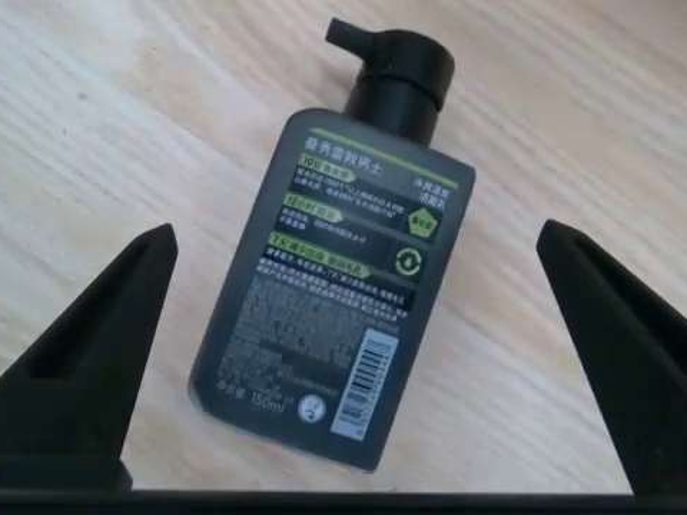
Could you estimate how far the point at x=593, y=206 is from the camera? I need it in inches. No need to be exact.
8 inches.
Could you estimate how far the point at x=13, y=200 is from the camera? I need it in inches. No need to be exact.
7 inches.
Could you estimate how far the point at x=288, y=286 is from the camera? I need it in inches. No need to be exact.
6 inches.
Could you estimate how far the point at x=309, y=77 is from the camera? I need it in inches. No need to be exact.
8 inches.
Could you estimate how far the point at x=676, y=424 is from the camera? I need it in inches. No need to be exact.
3 inches.
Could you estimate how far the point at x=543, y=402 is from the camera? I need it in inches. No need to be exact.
8 inches.
